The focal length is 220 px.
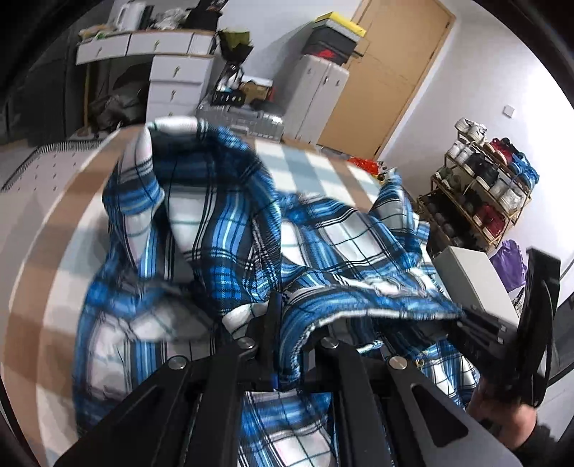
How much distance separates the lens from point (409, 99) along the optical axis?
1436mm

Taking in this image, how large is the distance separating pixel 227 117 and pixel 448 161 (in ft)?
4.389

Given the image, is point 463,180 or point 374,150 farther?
point 374,150

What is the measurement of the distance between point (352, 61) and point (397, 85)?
471mm

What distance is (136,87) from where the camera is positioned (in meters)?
0.853

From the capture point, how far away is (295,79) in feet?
3.603

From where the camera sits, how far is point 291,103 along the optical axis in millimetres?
1088

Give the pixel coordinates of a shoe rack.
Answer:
(485, 193)

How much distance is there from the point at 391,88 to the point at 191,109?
157.9 cm

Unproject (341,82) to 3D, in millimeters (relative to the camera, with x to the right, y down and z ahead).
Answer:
(323, -945, 998)

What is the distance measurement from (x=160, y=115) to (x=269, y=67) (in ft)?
2.662

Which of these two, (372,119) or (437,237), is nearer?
(437,237)

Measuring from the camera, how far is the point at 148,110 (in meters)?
0.926

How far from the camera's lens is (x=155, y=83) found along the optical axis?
2.674ft

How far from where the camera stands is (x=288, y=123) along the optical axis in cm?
118.8

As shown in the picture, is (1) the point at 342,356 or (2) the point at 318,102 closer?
(1) the point at 342,356

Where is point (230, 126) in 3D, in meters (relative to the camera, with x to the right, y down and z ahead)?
(-0.281, -0.596, 0.972)

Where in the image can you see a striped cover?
[46, 222]

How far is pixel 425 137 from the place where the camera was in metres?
1.392
